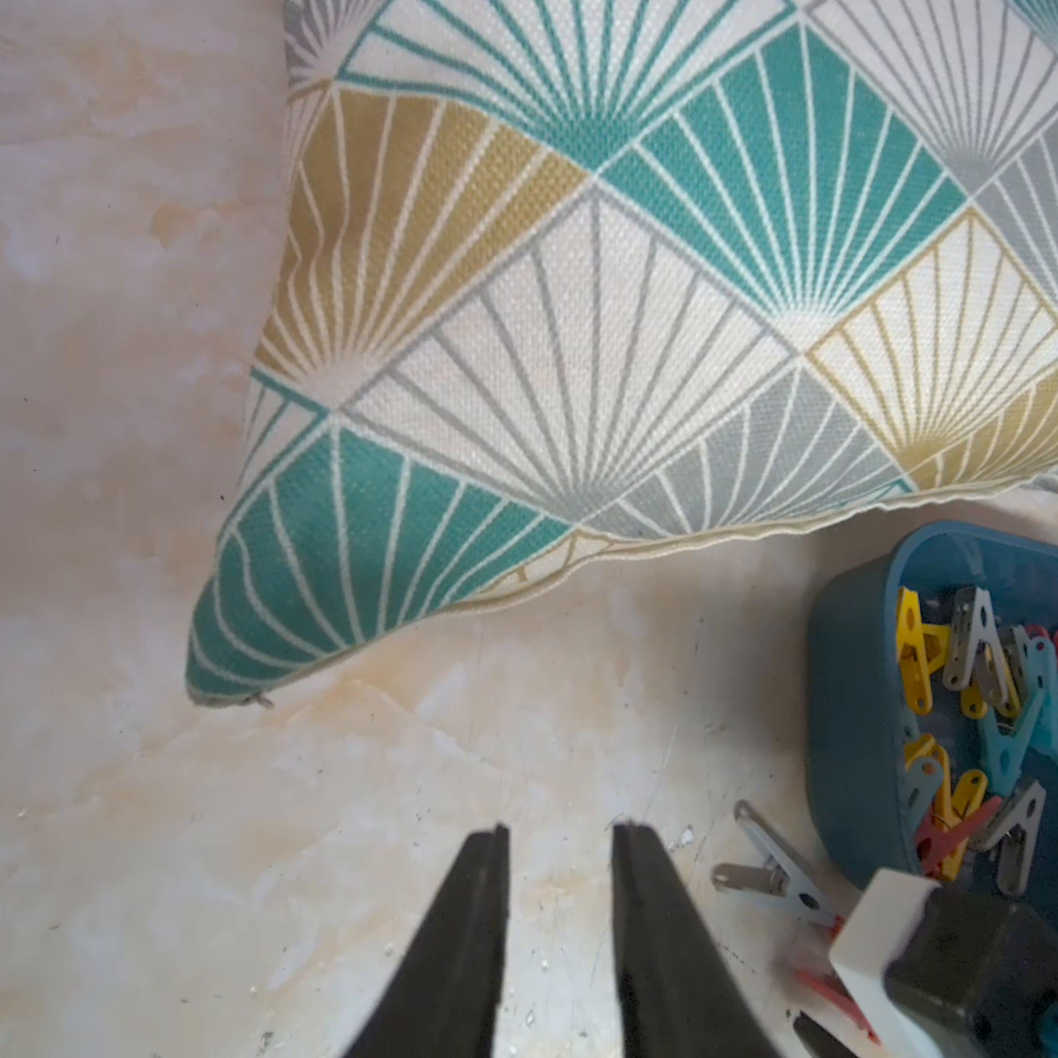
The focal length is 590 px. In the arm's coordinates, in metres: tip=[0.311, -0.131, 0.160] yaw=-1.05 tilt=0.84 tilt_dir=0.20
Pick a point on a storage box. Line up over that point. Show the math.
Storage box: pixel (847, 726)
Going straight down, the gripper lands at: (426, 785)
Offset right in the image: about 0.169 m
Offset up in the image: about 0.021 m
Image right, in the arm's axes = (cos(yaw), sin(yaw)) = (cos(-1.05), sin(-1.05)) = (0.498, -0.867)
Image up, in the arm's axes = (-sin(yaw), cos(yaw)) = (0.867, 0.498)
Move = offset right * image right + offset up * image up = 0.169 * (0.498, -0.867) + 0.021 * (0.867, 0.498) = (0.102, -0.136) m
Goal = tip + move = (0.311, -0.131) + (0.102, -0.136) = (0.413, -0.267) m
Length of the move = sqrt(0.102^2 + (-0.136)^2) = 0.170 m
Lined up already (within 0.02 m)? 0.170 >= 0.02, so no
